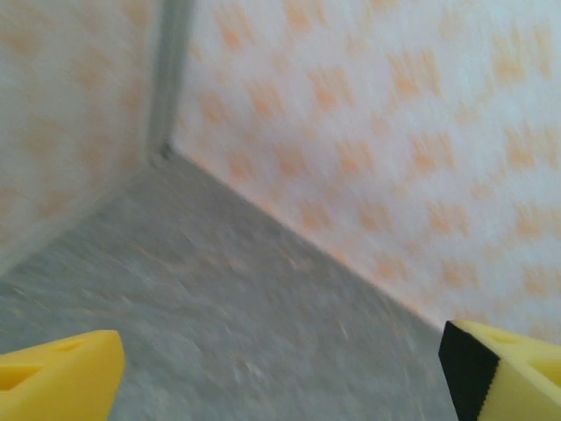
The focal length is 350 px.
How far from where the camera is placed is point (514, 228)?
1.336 ft

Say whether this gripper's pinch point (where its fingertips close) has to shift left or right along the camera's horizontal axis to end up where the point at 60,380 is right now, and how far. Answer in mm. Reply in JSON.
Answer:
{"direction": "left", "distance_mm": 46}

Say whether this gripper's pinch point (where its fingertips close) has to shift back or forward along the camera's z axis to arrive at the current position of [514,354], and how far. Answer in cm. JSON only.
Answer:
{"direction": "back", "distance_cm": 2.4}

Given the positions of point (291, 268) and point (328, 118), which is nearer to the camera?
point (328, 118)

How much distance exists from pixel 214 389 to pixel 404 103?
379 mm

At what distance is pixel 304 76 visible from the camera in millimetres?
420

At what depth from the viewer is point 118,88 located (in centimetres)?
44.5

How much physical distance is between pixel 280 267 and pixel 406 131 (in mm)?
248

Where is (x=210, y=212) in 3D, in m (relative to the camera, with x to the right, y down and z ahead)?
(-0.098, 0.002, 0.517)

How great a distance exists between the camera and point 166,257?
44.8 centimetres

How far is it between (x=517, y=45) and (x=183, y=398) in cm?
47.2

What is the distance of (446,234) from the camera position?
45.3 centimetres

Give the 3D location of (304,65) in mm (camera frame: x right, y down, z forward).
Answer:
(34, -175, 412)

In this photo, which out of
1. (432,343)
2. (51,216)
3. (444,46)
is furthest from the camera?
(432,343)

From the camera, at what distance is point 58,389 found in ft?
0.23

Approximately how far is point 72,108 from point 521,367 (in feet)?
1.51

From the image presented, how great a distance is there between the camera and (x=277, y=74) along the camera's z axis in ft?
1.42

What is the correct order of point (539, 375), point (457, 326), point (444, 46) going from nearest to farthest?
point (539, 375), point (457, 326), point (444, 46)

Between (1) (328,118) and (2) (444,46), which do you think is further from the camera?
(1) (328,118)

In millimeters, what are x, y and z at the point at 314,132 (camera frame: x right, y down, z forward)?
(50, -105, 456)

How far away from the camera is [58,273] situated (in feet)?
1.27

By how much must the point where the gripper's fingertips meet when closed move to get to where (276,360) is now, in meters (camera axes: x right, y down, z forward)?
(-0.001, 0.146, 0.321)

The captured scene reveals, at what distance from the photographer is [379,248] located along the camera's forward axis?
0.52m

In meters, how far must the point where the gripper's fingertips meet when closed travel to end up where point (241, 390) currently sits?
0.33

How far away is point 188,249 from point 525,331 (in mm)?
486

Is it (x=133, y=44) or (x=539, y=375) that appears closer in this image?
(x=539, y=375)

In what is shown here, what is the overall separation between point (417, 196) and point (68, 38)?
0.43 metres
